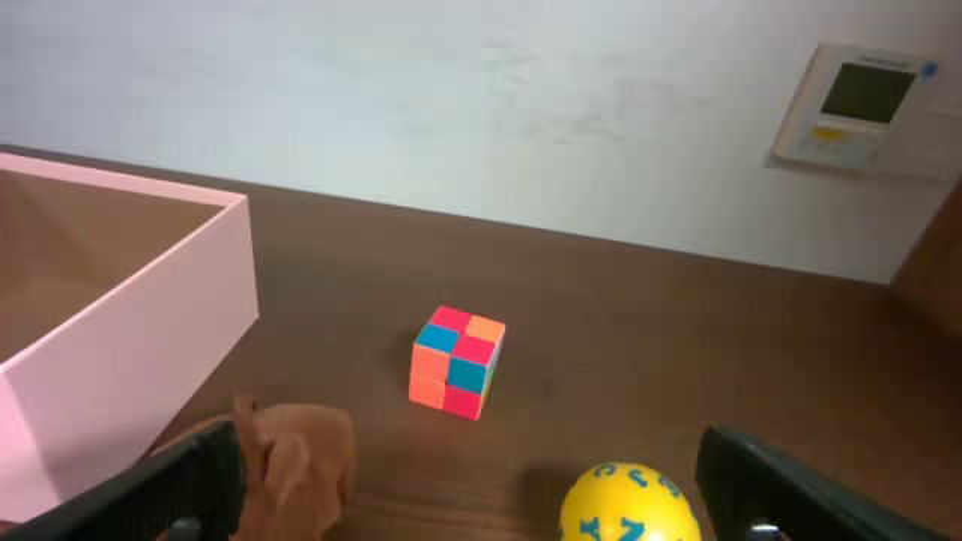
Should the gripper head left in the camera's view if it wants to get sideways closer to the brown toy at (301, 459)? -> yes
Counting the cube at (457, 359) and the ball at (633, 508), how many lie further right in the image than the ball at (633, 508): one or none? -> none
If you reflected this image in a mirror held along its side edge, would the reflection show the brown toy at (301, 459) to the left or right of the ball at (633, 508)? -> right
In a y-up frame laid over the photo, is the y component of the offset vector from the cube at (457, 359) toward the ball at (633, 508) positive or negative? -> negative
